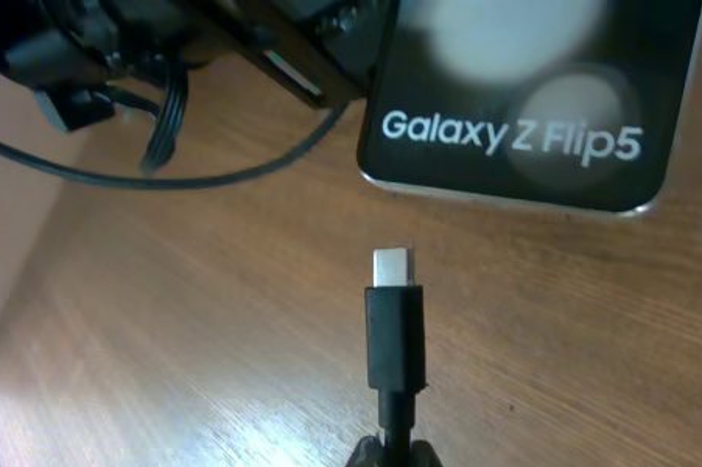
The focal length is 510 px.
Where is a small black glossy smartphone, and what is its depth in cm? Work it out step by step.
Pixel: (526, 95)
Opposite edges: (375, 77), (680, 109)
Size in the image = √((680 - 375)² + (109 - 77)²) = 307 px
Real size ≈ 7.1 cm
Depth = focal length · real size / size in the image = 510 · 7.1 / 307 = 11.8 cm
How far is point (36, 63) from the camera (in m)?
0.179
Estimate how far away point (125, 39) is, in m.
0.161
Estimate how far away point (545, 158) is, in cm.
11.1
